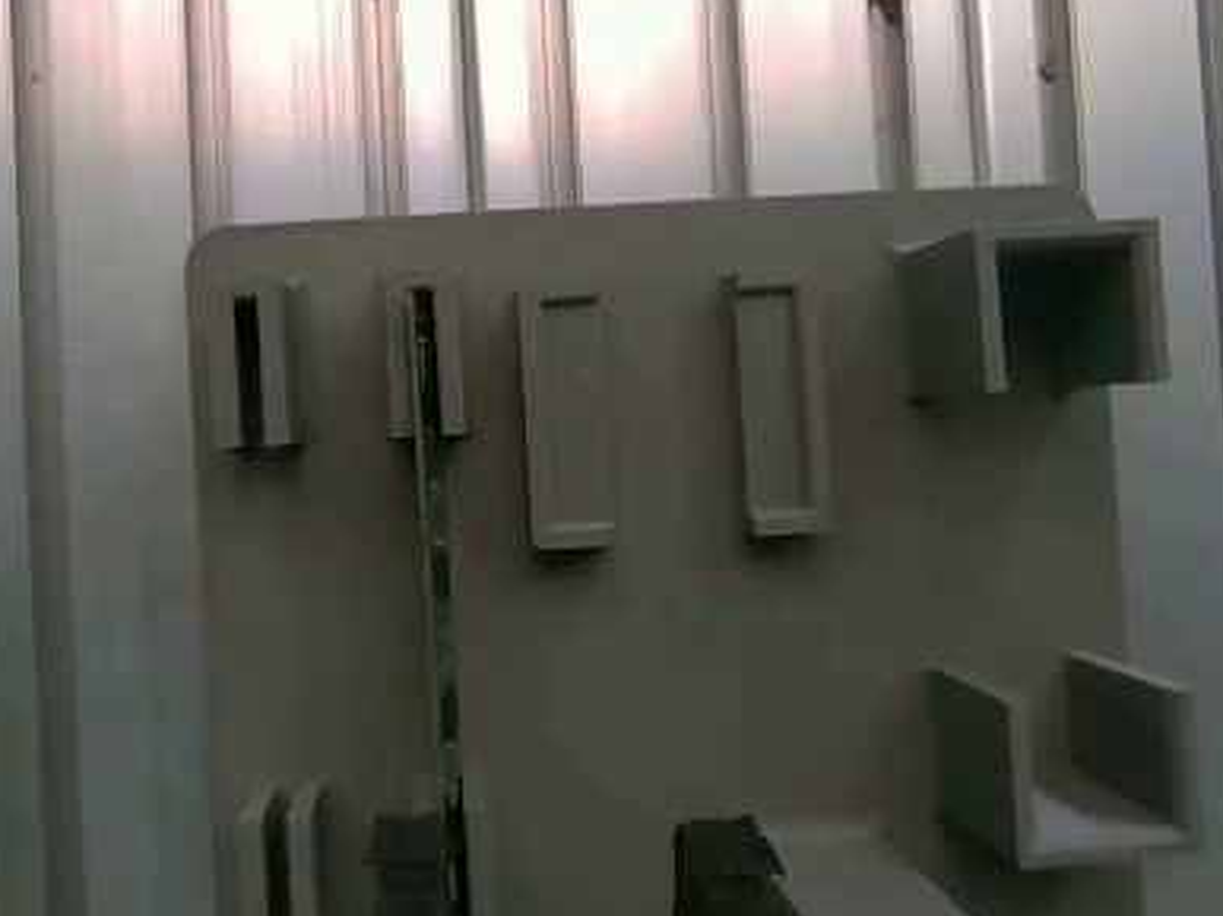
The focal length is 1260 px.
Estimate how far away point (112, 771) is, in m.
0.280
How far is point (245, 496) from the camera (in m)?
0.278
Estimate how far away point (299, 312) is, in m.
0.278
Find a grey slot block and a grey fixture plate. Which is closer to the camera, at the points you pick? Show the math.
Grey slot block: pixel (977, 321), depth ≈ 24.7 cm
Grey fixture plate: pixel (701, 629), depth ≈ 27.9 cm
Comparison: 24.7 < 27.9
Answer: grey slot block
